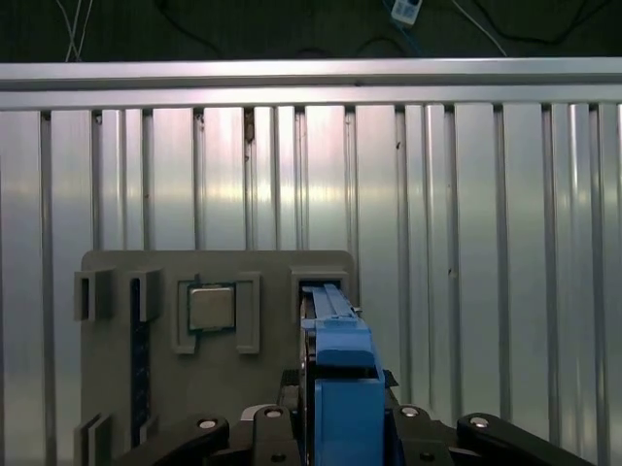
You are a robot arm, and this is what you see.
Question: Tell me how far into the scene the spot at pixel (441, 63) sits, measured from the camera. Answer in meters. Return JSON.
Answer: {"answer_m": 0.307}

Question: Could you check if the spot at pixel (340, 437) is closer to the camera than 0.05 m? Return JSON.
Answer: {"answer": false}

